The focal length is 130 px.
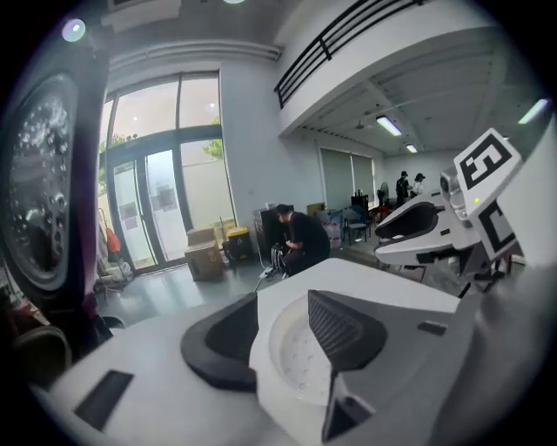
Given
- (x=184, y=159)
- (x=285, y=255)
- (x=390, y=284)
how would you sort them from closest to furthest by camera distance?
(x=390, y=284), (x=285, y=255), (x=184, y=159)

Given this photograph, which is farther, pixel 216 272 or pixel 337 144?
pixel 337 144

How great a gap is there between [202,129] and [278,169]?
6.004ft

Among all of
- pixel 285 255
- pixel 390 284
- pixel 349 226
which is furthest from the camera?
pixel 349 226

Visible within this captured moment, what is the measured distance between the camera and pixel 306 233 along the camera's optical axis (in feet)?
4.432

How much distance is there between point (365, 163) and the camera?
13.444 ft

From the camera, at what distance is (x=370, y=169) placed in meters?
4.278

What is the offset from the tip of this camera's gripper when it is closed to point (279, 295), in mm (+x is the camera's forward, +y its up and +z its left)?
(244, -150, 10)

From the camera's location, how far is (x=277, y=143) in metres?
2.569

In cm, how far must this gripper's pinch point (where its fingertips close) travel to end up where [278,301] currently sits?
26.9

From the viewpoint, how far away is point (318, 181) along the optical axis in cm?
321.2

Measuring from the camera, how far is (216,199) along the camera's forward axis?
8.156 ft

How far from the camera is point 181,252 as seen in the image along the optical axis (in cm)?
231.5

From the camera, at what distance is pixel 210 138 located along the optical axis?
2210mm

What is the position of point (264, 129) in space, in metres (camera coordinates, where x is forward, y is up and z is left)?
(2.393, 2.033, 0.348)

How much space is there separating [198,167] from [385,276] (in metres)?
3.047

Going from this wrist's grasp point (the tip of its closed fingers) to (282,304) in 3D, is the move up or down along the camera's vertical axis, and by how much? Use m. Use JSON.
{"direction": "down", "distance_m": 0.157}

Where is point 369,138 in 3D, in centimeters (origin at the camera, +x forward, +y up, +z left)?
(317.7, 273.5, -277.0)

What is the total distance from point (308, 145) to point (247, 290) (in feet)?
10.805

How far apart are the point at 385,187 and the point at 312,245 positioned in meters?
4.365

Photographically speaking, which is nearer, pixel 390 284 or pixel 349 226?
pixel 390 284

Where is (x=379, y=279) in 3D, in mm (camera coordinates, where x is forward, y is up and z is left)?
(327, -163, -299)

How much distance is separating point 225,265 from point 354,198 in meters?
3.783

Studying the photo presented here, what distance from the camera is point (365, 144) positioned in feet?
12.360

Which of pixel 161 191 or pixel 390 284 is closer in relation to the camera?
pixel 390 284

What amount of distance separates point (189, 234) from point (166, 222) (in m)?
0.733

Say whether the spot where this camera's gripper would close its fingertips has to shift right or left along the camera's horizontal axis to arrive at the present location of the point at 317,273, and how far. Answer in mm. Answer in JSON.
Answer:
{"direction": "right", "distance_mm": 119}
